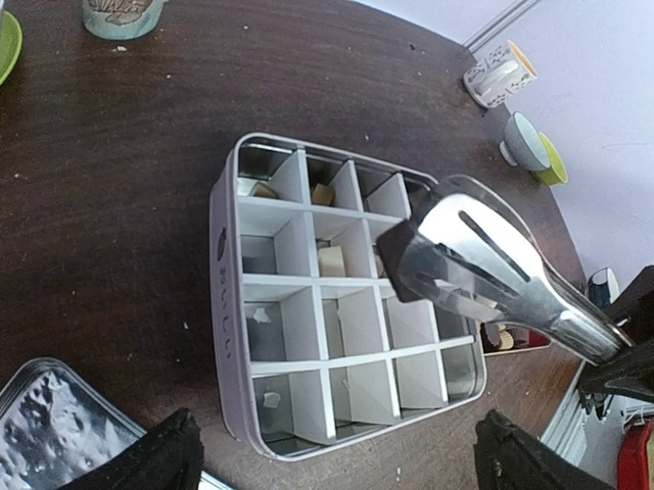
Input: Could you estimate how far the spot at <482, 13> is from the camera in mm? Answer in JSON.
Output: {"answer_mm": 610}
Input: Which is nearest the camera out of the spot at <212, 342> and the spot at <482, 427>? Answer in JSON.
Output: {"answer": "spot at <482, 427>"}
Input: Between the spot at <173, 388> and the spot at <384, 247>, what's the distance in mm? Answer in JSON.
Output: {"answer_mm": 144}
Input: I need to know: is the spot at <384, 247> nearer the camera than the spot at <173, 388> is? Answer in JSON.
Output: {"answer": true}
